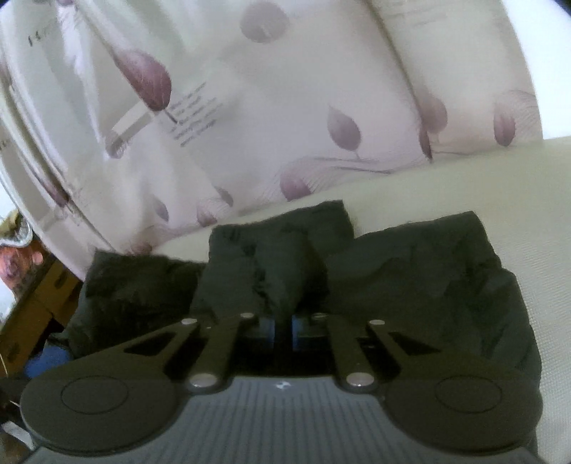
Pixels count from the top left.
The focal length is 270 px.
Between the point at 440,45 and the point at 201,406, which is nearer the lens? the point at 201,406
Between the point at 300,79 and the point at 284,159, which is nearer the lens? the point at 300,79
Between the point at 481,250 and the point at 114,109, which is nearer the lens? the point at 481,250
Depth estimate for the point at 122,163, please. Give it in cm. 58.5 cm
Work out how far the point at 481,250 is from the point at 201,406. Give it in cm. 25.6 cm
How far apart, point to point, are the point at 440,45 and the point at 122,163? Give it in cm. 72.5 cm
